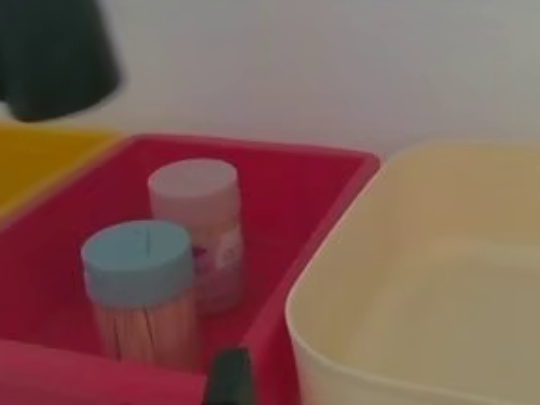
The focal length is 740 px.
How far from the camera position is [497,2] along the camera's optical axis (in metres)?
0.45

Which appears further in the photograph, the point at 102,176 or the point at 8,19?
the point at 102,176

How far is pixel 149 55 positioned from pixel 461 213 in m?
0.27

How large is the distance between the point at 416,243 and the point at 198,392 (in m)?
0.22

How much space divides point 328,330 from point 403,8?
234 mm

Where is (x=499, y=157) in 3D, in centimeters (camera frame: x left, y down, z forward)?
(-14.6, -2.9, 45.8)

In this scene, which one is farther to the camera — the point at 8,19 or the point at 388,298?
the point at 388,298

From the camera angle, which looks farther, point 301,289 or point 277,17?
point 277,17

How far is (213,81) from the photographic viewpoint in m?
0.56

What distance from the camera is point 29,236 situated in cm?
42.0

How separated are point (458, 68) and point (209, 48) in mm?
184

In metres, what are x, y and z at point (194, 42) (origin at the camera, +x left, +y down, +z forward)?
(0.054, -0.117, 0.554)

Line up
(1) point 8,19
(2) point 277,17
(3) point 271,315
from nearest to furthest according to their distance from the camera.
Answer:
(1) point 8,19 → (3) point 271,315 → (2) point 277,17

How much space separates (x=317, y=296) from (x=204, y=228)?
3.70 inches

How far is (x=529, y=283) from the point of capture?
0.43m

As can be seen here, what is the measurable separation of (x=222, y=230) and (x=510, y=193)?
183mm

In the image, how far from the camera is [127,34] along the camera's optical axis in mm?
573

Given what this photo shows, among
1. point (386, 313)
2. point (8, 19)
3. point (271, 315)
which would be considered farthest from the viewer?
point (386, 313)

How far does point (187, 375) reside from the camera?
286 mm

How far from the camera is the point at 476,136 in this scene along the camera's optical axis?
496mm

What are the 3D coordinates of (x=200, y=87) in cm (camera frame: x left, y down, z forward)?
(5.1, -8.6, 56.9)

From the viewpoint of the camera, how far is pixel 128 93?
1.953 ft

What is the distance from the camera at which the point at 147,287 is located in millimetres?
337
